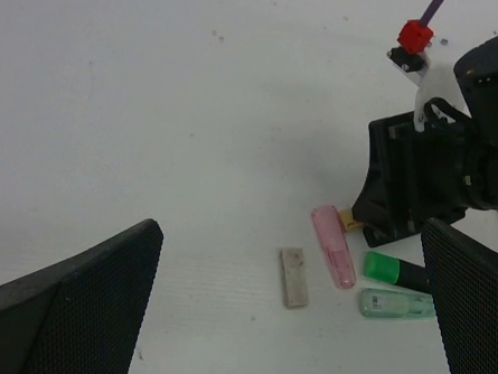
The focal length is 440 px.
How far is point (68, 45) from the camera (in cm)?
43.5
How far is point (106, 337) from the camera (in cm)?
11.1
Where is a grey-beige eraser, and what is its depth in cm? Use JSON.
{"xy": [292, 256], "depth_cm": 41.6}
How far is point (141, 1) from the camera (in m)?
0.485
